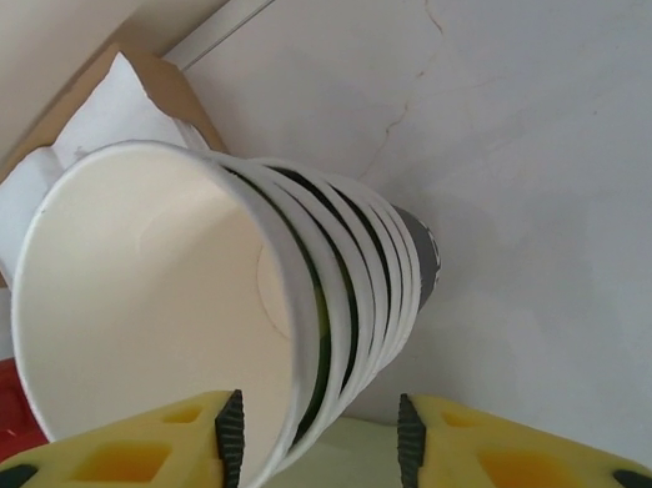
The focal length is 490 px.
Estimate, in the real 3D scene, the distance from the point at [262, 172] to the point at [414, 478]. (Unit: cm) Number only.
7.8
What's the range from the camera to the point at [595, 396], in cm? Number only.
26.2
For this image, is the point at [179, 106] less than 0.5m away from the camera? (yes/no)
Yes.
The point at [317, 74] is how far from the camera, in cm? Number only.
31.6
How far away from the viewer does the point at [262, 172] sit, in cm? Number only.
12.6
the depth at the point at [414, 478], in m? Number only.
0.091
